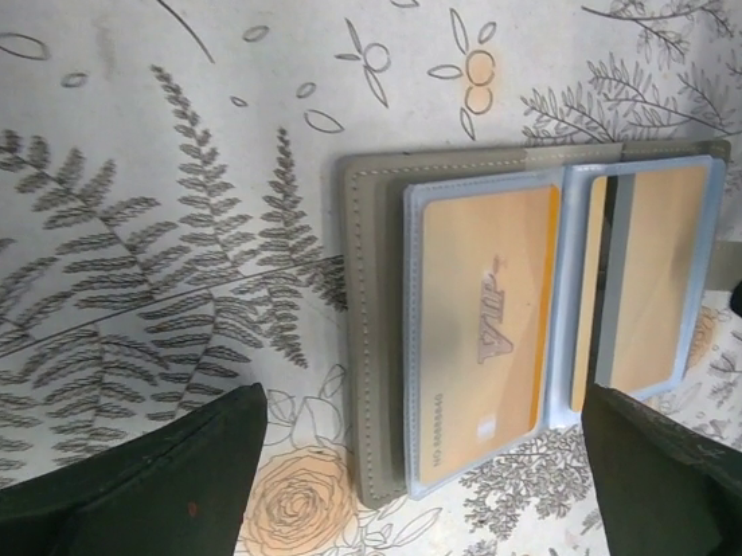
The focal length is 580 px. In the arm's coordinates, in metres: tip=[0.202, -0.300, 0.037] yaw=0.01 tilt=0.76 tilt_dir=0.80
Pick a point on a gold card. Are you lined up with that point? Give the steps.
Gold card: pixel (485, 231)
Spot straight below the gripper: (392, 376)
Error right in the picture ≈ 0.028 m
Error up in the picture ≈ 0.039 m
Picture right, in the arm's axes = (cos(yaw), sin(yaw)) = (cos(0.01), sin(0.01)) = (1.000, 0.010)
Picture up, in the arm's axes = (-sin(yaw), cos(yaw)) = (-0.010, 1.000)
Move = error right × picture right + error up × picture up = 0.028 × (1.000, 0.010) + 0.039 × (-0.010, 1.000) = (0.028, 0.039) m
Goal = tip + move = (0.202, -0.300) + (0.028, 0.039) = (0.230, -0.261) m
Distance to move = √(0.028² + 0.039²) = 0.048 m
Lined up (within 0.02 m)? 0.048 ≥ 0.02, so no
